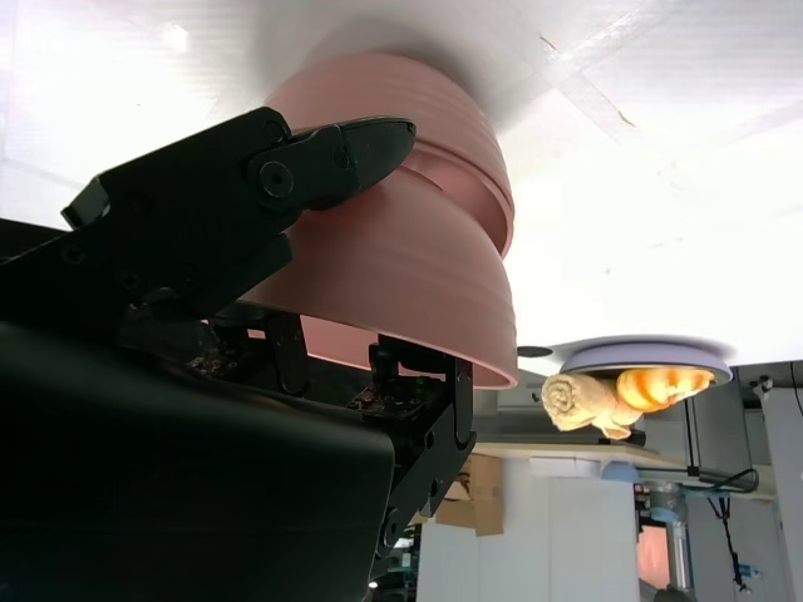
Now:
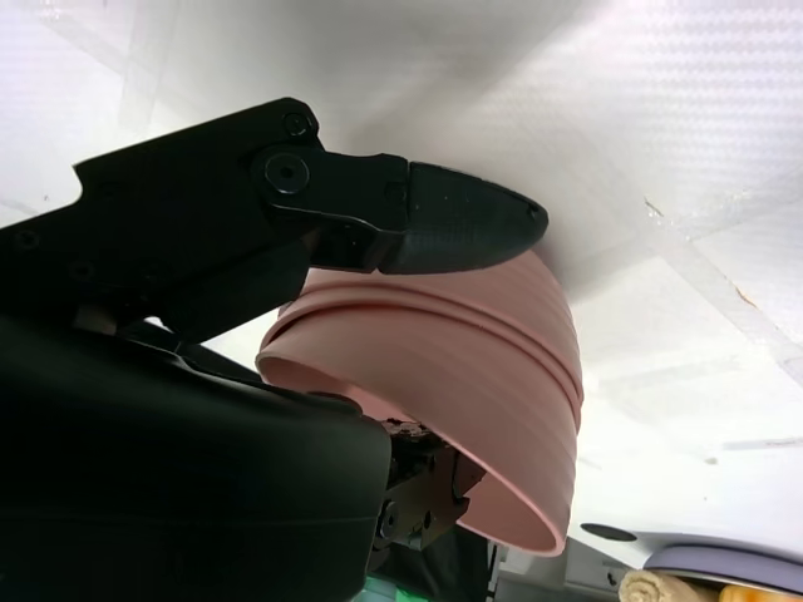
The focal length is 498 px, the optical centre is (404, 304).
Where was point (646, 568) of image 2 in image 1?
[561, 372]
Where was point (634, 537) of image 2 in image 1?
[550, 351]
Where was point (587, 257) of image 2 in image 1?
[495, 97]
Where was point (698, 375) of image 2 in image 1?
[593, 195]
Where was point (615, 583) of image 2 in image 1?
[538, 399]
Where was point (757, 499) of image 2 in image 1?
[642, 296]
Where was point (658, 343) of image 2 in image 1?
[559, 170]
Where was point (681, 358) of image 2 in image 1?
[579, 181]
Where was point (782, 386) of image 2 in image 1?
[657, 195]
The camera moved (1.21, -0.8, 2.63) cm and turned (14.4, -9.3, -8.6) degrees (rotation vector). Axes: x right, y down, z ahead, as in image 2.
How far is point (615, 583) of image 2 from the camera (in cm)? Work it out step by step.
Match in image 1: (538, 399)
Lens distortion: small
Corrected for the turn = (538, 399) rotated by (-14.4, 9.3, 8.6) degrees = (618, 578)
Disparity in y = 578 − 583 = -5 px, too small to triangulate
Depth ≈ 151.1 cm
